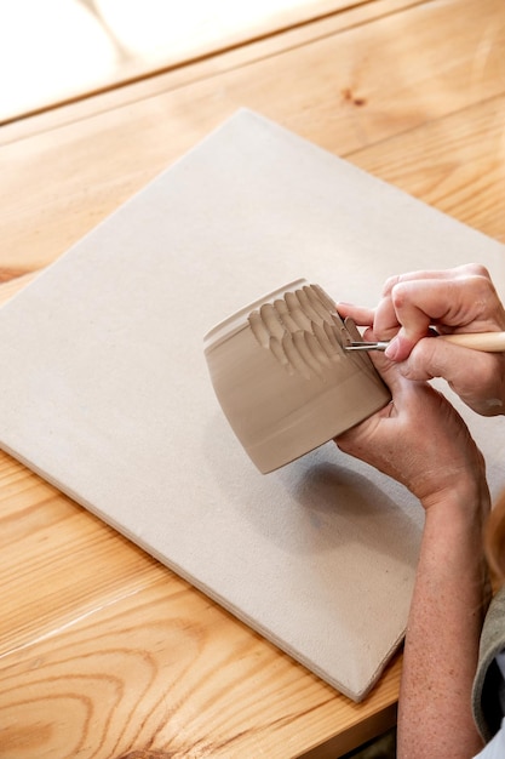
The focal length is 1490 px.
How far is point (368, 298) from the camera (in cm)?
94.4
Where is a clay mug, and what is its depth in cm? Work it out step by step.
Pixel: (291, 374)
Edge pixels: (264, 296), (315, 446)
Span in the image = sqrt((315 - 264)**2 + (446 - 296)**2) = 158 px
Real span ~ 8.8 cm
Distance = focal length * real span / span in the image = 1490 * 8.8 / 158 = 83.0 cm
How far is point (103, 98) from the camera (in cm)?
105.7
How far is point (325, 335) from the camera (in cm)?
83.8
